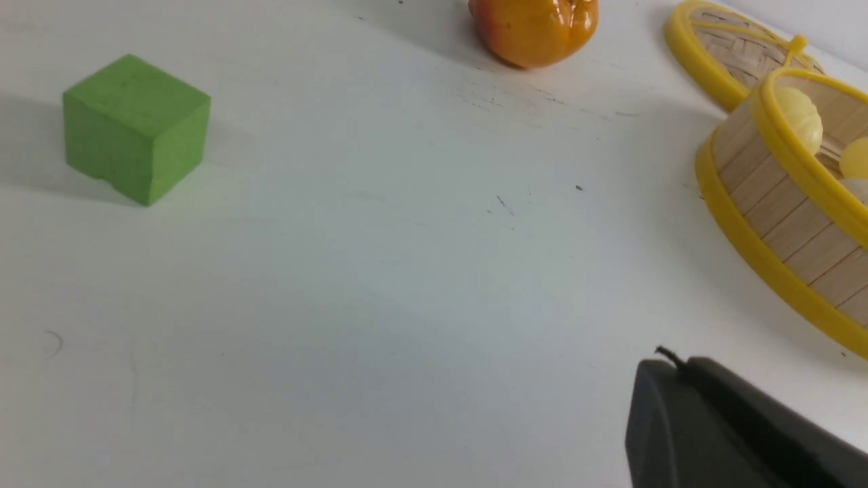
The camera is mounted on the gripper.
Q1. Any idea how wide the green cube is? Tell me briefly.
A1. roughly 2.2 in

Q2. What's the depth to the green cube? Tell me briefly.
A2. Around 8.2 in.

